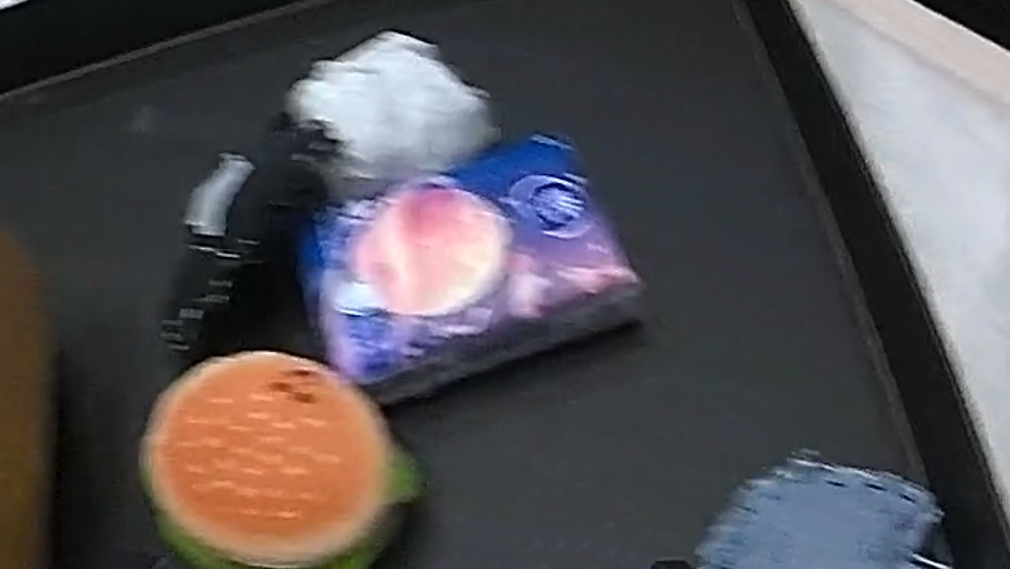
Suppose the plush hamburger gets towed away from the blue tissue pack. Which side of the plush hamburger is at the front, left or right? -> left
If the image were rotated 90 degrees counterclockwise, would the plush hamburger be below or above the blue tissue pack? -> below
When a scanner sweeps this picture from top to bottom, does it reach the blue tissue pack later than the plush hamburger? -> no
